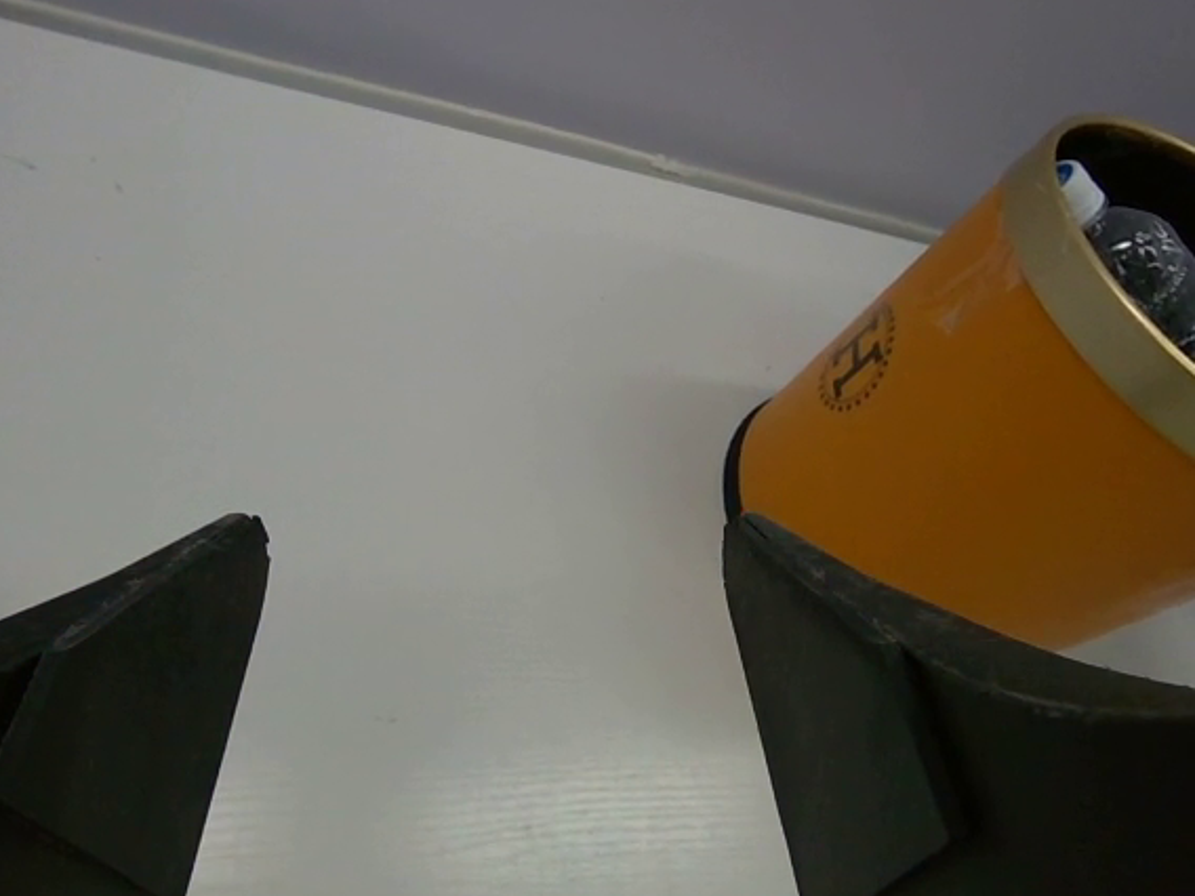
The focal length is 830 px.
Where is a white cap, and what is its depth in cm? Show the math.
Pixel: (1084, 196)
Edges: (1069, 160), (1095, 222)
Span in the image = √((1095 - 1069)² + (222 - 160)²) = 67 px
True span ≈ 3.1 cm
Distance = focal length × true span / span in the image = 830 × 3.1 / 67 = 38.4 cm
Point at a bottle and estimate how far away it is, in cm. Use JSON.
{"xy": [1137, 242], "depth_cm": 36.4}
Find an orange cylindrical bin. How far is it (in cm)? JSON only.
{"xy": [987, 442], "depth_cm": 36.9}
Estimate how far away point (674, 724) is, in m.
0.441
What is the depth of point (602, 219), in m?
0.647
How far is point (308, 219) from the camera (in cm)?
54.6
